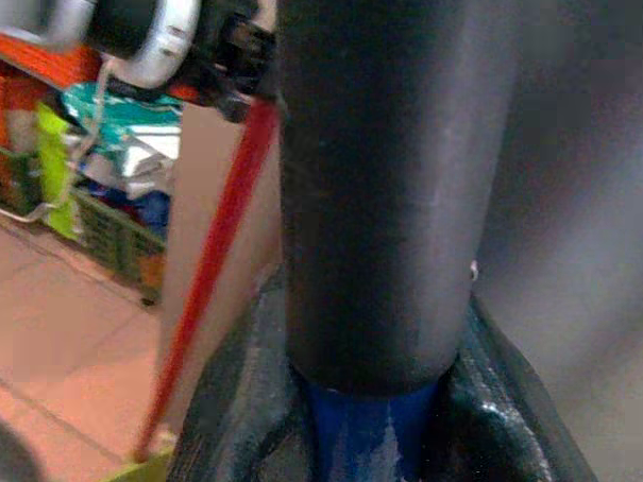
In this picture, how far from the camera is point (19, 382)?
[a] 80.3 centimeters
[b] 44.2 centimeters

[a] 80.3 centimeters

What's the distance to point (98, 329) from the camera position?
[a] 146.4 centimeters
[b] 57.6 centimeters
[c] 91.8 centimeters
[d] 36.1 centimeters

[c] 91.8 centimeters

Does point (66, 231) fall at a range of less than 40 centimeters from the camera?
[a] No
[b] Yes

[a] No

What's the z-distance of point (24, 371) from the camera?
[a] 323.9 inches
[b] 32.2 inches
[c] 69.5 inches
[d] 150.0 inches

[b] 32.2 inches

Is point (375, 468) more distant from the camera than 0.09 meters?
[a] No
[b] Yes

[a] No

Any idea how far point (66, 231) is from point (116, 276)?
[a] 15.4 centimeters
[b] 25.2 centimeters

[a] 15.4 centimeters

